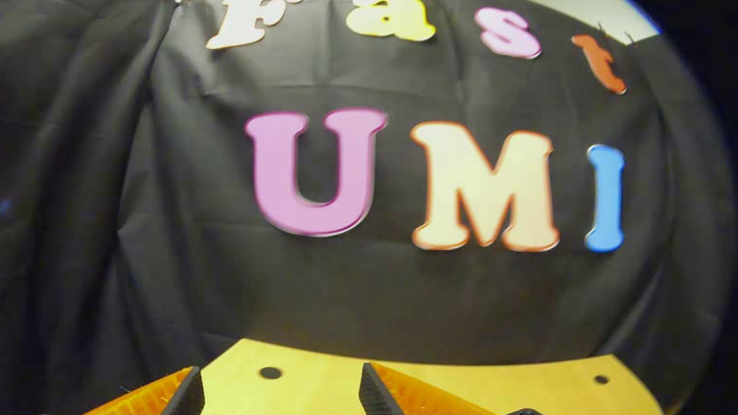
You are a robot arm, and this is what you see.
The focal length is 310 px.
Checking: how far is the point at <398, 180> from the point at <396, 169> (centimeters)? They're about 2.8cm apart.
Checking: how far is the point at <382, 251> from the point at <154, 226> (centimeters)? They're about 62.8cm apart.
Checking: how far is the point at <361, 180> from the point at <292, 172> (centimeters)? They're about 15.9cm apart.
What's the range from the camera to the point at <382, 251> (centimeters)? The camera is 68.8cm from the point at <382, 251>.
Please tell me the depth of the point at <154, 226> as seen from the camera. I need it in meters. Close to 0.703m.
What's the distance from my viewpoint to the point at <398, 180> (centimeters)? Somewhere near 66.5cm.
